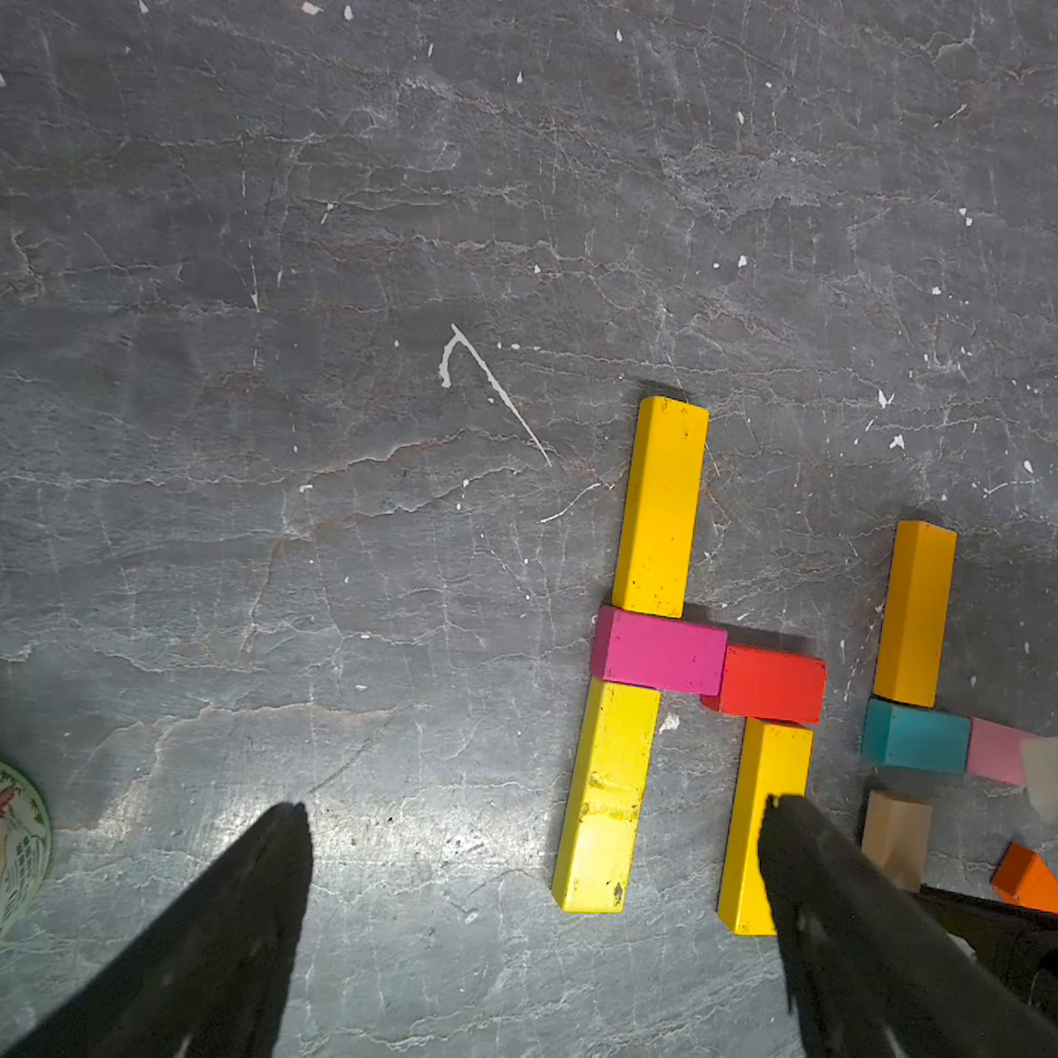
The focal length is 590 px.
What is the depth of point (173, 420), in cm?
21.5
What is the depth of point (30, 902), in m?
0.20
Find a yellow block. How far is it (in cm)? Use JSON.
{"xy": [924, 553], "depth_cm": 31.7}
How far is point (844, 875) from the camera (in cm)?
7.4
